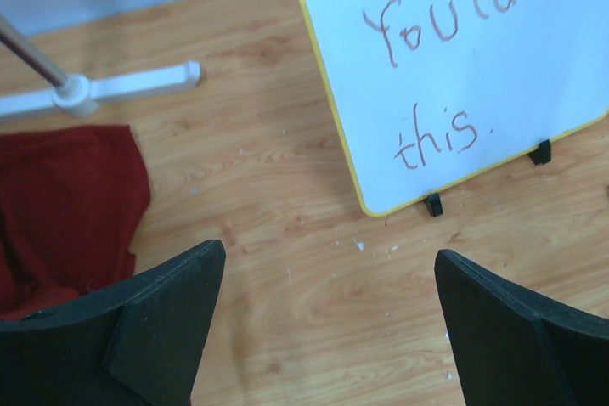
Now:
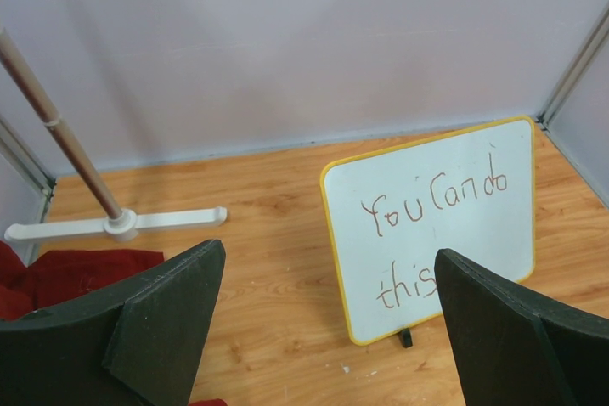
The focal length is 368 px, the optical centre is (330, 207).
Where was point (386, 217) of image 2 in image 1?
[403, 35]
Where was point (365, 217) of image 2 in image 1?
[370, 36]
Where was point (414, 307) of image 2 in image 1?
[445, 166]
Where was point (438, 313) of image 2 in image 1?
[477, 173]
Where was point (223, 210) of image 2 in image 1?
[195, 65]
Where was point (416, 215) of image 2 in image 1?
[448, 30]
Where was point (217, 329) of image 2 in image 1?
[205, 209]
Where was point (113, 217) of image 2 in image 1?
[59, 87]
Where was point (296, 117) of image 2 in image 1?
out of view
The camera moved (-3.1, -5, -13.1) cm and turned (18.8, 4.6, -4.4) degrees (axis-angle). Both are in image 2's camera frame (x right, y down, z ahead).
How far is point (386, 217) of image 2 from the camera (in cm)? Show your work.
Same point in image 1: (403, 35)
Lens distortion: small
With the camera's turn undone = (403, 35) rotated by (-18.8, -4.6, 4.4) degrees = (375, 172)
Disparity in y = 172 - 217 = -45 px
Pixels from centre = 172 - 207 = -35 px
Depth = (focal length · move down - pixels from centre · move ahead) / disparity = (368 · (-5) - (-35) · (-13.1)) / (-45) = (-1840 - 458.5) / (-45) = -2298.5 / (-45) = 51.1 cm
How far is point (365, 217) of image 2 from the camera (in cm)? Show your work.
Same point in image 1: (370, 36)
Lens distortion: small
With the camera's turn undone = (370, 36) rotated by (-18.8, -4.6, 4.4) degrees = (345, 170)
Disparity in y = 170 - 217 = -47 px
Pixels from centre = 170 - 207 = -37 px
Depth = (focal length · move down - pixels from centre · move ahead) / disparity = (368 · (-5) - (-37) · (-13.1)) / (-47) = (-1840 - 484.7) / (-47) = -2324.7 / (-47) = 49.5 cm
